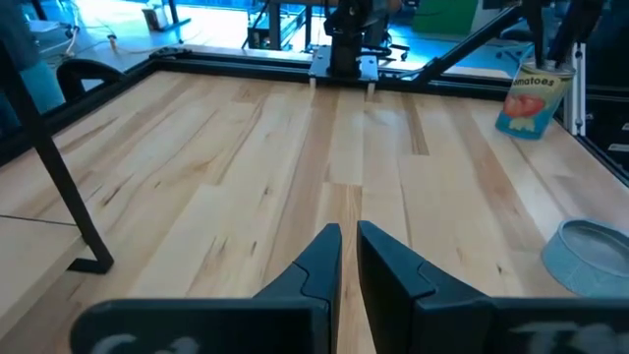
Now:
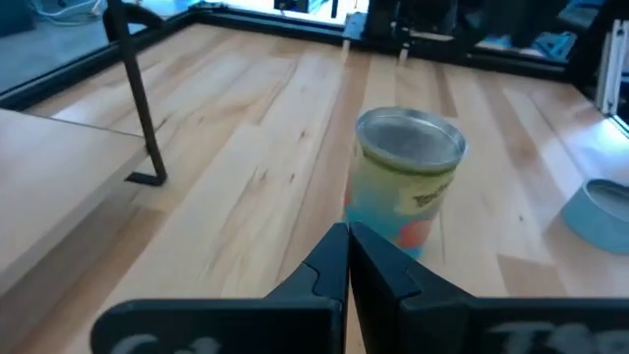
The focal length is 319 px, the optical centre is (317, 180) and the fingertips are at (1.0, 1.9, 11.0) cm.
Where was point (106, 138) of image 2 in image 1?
[36, 230]
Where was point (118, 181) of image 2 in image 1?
[55, 276]
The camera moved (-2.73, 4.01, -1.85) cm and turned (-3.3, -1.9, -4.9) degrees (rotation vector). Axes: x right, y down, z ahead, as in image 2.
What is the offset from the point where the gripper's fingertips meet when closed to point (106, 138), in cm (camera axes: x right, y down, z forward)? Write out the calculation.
Match in image 1: (36, 230)
Lens distortion: small
With the camera's turn undone = (36, 230) rotated by (3.3, 1.9, 4.9) degrees = (53, 187)
Parallax in x = 53 - 106 = -53 px
Pixels from centre = 53 - 317 = -264 px
Depth = (focal length * move right - pixels from centre * move ahead) / parallax = (319 * (-2.73) - (-264) * (-1.85)) / (-53) = (-870.87 - 488.4) / (-53) = -1359.27 / (-53) = 25.6 cm
Right of the camera ~ -17.1 cm
Down from the camera ~ -3.4 cm
Offset = (right, down, depth) - fingertips = (-17.1, -3.4, 25.6) - (1.0, 1.9, 11.0) = (-18.1, -5.3, 14.6) cm
If I closed now, would that point be between the fingertips? no
